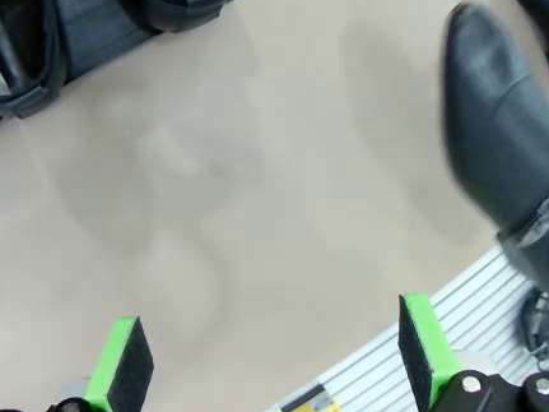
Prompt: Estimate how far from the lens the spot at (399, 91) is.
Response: approx. 469 mm

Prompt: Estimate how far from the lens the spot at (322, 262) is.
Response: approx. 474 mm

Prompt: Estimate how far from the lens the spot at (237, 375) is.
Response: approx. 467 mm

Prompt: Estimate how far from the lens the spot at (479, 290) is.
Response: approx. 730 mm

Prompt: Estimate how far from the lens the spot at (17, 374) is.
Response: approx. 394 mm

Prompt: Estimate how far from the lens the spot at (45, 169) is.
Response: approx. 376 mm

